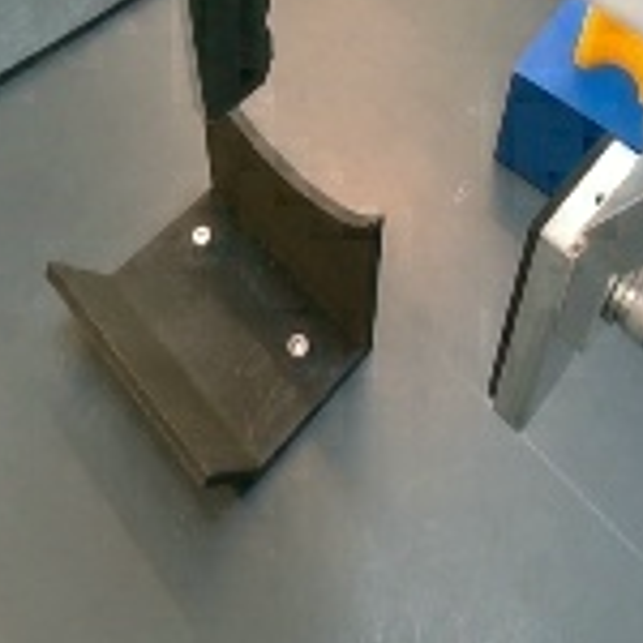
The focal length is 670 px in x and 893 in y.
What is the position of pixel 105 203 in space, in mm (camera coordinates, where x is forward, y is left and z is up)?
(387, 124, 51)

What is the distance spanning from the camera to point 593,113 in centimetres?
35.2

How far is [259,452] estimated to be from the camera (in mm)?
309

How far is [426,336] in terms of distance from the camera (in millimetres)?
348

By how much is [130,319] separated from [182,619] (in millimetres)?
114

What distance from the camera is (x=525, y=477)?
31.1 cm

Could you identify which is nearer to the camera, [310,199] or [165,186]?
[310,199]

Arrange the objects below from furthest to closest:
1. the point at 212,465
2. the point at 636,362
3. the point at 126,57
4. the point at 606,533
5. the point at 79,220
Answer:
the point at 126,57, the point at 79,220, the point at 636,362, the point at 606,533, the point at 212,465

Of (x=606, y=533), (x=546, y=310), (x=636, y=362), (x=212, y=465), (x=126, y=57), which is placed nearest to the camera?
(x=546, y=310)

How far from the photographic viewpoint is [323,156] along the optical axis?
1.336ft

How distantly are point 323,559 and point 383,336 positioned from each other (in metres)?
0.10

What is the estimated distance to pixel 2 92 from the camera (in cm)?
42.9

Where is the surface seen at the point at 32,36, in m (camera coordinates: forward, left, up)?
(0.436, 0.187, 0.138)

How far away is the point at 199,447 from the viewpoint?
0.922 feet

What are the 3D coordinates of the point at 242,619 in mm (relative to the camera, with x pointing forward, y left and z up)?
(281, 33, -95)

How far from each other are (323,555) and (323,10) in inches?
11.78

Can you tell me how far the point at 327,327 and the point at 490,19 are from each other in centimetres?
23.7

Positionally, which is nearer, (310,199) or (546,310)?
(546,310)

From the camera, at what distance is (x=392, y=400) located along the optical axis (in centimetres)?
33.0

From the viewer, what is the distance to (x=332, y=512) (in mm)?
303

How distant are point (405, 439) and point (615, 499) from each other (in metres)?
0.10

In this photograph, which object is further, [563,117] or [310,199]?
[563,117]

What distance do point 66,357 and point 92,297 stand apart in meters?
0.04
